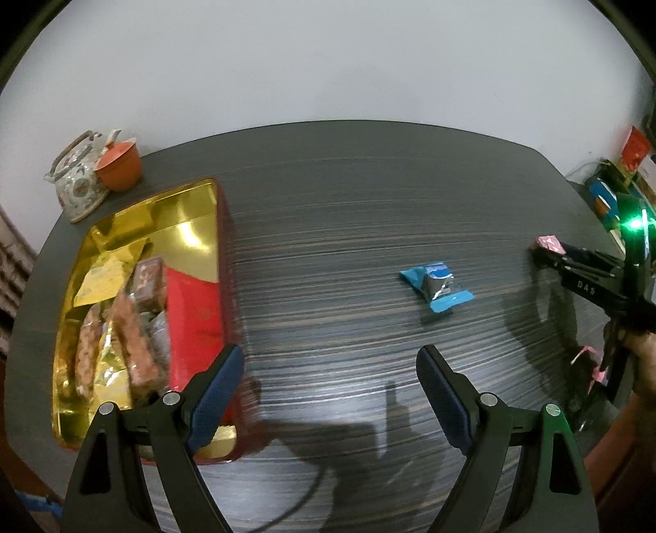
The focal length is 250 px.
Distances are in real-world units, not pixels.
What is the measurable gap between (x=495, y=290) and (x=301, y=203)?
0.708 feet

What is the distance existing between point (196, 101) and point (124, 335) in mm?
409

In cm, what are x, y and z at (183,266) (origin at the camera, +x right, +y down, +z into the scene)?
(-13.7, -1.0, 21.2)

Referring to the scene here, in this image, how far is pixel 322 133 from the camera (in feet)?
1.197

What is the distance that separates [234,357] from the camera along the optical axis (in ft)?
0.323

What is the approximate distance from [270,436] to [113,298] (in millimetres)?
169

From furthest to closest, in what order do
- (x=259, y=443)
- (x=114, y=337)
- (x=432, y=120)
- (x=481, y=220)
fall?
(x=432, y=120) > (x=481, y=220) > (x=259, y=443) > (x=114, y=337)

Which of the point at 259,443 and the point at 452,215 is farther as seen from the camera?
the point at 452,215

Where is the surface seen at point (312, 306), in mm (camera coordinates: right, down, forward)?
(-12, 23, 194)

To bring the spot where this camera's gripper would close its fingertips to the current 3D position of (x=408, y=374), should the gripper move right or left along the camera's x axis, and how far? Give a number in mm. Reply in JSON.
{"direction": "right", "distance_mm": 57}

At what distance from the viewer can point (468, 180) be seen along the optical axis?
30.2 centimetres

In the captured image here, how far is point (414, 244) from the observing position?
0.756 feet

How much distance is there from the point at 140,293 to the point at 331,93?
1.363 feet

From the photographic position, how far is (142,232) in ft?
0.751

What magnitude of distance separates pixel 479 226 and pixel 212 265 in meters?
0.285

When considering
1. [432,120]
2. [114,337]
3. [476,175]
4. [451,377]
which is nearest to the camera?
[451,377]

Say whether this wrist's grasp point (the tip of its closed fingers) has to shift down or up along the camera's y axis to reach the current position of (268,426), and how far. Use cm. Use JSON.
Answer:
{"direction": "down", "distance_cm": 6.4}

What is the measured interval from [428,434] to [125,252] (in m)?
0.301

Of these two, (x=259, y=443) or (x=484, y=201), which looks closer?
(x=259, y=443)

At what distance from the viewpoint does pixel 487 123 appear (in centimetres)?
40.4

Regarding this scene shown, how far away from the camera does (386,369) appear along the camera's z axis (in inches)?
6.54

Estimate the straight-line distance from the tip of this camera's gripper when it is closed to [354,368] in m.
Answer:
0.050

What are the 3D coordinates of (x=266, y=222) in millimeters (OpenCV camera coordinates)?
(-62, -55, 245)

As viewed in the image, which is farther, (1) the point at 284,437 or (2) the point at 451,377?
(1) the point at 284,437

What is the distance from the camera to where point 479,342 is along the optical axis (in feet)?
0.574

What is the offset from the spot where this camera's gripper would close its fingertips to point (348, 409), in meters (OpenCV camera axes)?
(0.014, 0.053, 0.020)

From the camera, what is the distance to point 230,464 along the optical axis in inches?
4.91
